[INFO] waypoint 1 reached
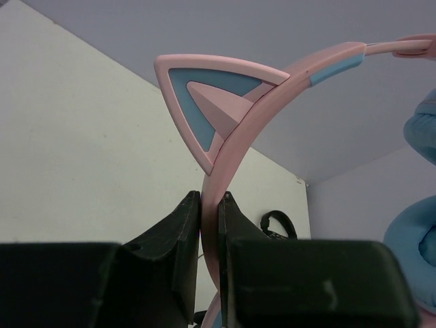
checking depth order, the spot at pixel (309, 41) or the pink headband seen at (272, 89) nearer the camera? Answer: the pink headband seen at (272, 89)
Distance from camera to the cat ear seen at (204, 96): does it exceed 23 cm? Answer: no
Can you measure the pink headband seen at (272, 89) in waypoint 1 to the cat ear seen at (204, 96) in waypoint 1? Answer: approximately 2.8 cm
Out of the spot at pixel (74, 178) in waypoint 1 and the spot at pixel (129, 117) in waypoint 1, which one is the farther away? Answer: the spot at pixel (129, 117) in waypoint 1
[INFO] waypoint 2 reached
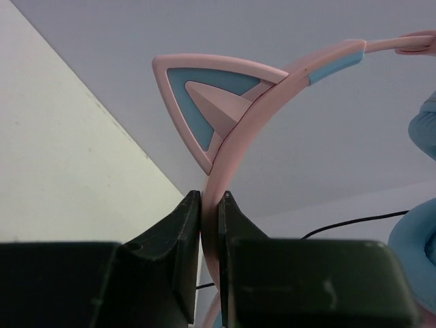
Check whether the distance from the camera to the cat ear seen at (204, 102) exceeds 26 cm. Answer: no
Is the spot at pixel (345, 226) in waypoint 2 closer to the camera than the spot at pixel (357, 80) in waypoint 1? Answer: no
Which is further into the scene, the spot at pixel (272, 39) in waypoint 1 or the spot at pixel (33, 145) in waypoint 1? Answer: the spot at pixel (272, 39) in waypoint 1
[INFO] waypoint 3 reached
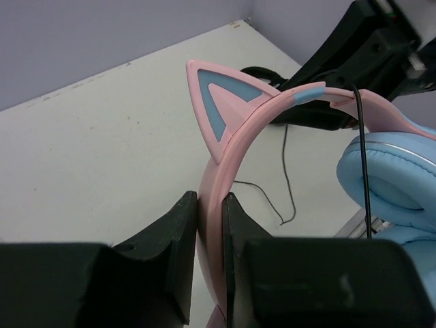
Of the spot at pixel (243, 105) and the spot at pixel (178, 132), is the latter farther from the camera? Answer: yes
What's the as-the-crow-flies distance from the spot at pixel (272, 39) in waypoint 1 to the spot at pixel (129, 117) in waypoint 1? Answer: approximately 40.5 cm
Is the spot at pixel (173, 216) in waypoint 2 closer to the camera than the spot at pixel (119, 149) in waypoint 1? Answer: yes
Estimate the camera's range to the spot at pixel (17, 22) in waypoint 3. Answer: approximately 52.5 cm
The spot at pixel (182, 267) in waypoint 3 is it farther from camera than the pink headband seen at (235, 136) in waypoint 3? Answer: no
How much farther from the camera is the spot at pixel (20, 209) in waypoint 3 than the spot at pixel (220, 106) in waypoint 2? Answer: 40.3 cm
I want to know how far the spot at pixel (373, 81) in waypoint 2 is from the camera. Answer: approximately 66.9 cm
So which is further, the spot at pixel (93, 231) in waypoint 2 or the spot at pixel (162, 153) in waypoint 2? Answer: the spot at pixel (162, 153) in waypoint 2
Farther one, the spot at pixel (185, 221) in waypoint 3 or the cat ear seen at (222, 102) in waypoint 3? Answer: the cat ear seen at (222, 102) in waypoint 3
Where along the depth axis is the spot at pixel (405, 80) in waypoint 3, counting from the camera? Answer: approximately 20.4 cm
